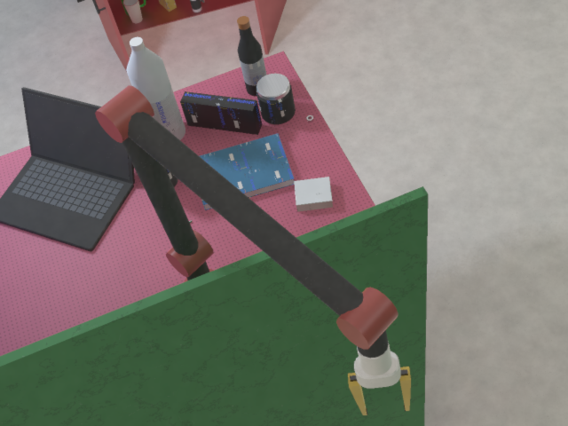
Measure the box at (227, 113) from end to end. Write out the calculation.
True span ≈ 20.0 cm
Edge pixels: (182, 108), (260, 117)
Span in the image = sqrt((260 - 182)^2 + (117 - 108)^2) = 79 px
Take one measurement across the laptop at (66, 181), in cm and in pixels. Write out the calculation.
True span ≈ 33.1 cm
Edge pixels: (52, 239), (86, 103)
Span in the image = sqrt((86 - 52)^2 + (239 - 103)^2) = 140 px
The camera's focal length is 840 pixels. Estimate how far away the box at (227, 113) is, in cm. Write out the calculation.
Depth = focal length * true span / span in the image = 840 * 20.0 / 79 = 212.7 cm
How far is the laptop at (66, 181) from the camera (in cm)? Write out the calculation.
Depth = focal length * true span / span in the image = 840 * 33.1 / 140 = 198.6 cm
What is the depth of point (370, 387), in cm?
141.2
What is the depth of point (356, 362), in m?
1.422
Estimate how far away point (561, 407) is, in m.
2.521
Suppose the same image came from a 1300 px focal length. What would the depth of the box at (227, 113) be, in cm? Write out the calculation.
Depth = focal length * true span / span in the image = 1300 * 20.0 / 79 = 329.1 cm
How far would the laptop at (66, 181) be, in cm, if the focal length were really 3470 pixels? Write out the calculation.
Depth = focal length * true span / span in the image = 3470 * 33.1 / 140 = 820.4 cm
